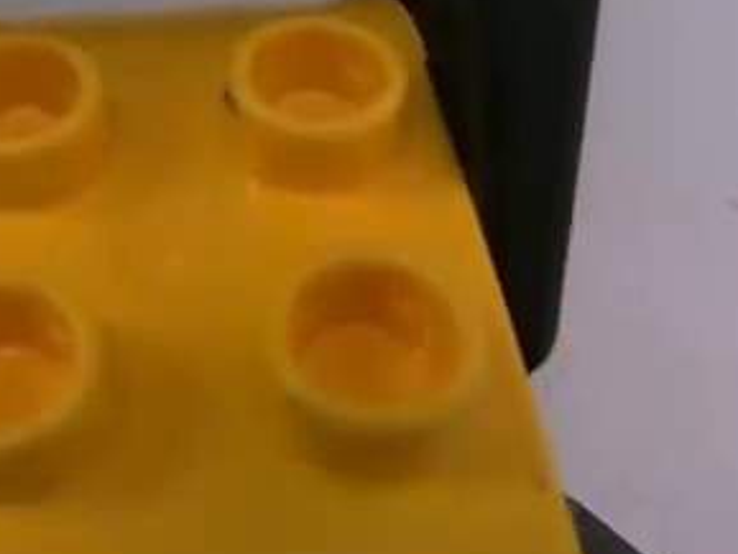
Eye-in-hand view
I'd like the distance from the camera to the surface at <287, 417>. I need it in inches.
2.1 in
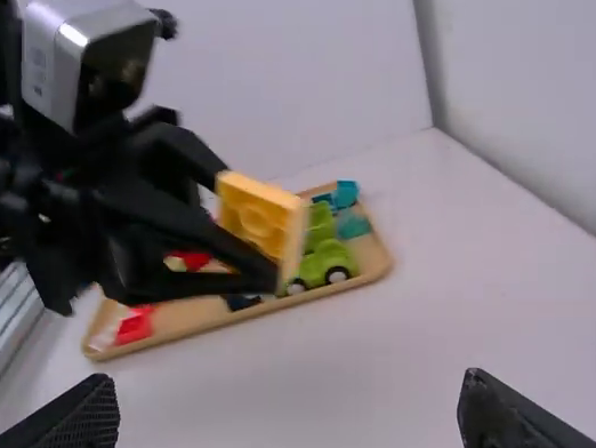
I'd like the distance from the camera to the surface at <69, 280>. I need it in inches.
7.7 in
